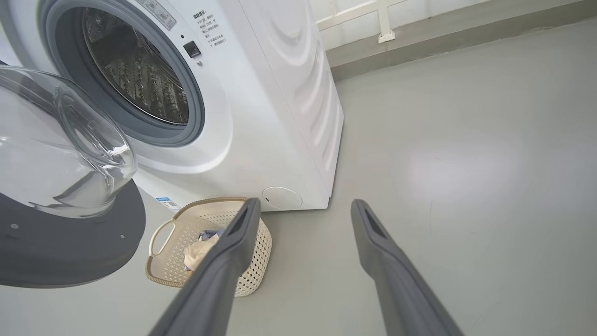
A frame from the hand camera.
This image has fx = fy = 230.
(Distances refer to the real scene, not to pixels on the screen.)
- straight-line distance point (495, 98) to point (517, 227): 42.2cm
- estimated depth of point (413, 150): 64.6cm
- point (498, 311) observed depth: 35.1cm
- depth reading for point (357, 279): 47.1cm
- point (517, 227) z distance from camera: 41.8cm
- estimated 3D distance, point (357, 279) to point (498, 311): 22.8cm
- farther from viewpoint point (212, 163) vs point (495, 98): point (495, 98)
